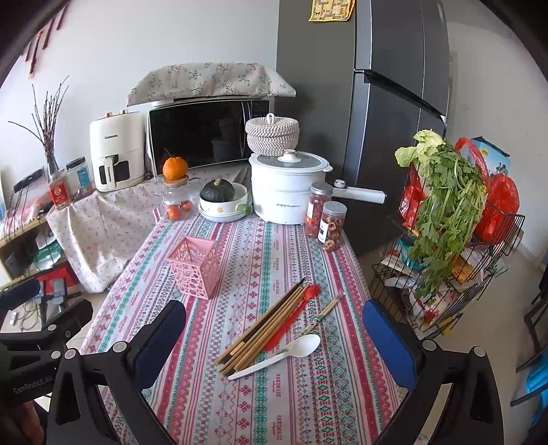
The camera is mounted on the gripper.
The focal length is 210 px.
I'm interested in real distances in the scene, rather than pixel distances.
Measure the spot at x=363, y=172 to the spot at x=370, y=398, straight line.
Approximately 67.9 centimeters.

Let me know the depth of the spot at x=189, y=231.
Approximately 58.3 centimeters.

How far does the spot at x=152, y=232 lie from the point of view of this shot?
Approximately 57.3 centimeters.

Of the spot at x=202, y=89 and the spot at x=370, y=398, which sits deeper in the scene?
The spot at x=202, y=89.

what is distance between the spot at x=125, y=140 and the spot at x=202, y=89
Approximately 33.0 centimeters.

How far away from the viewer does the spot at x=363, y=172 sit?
Approximately 67.7 centimeters.

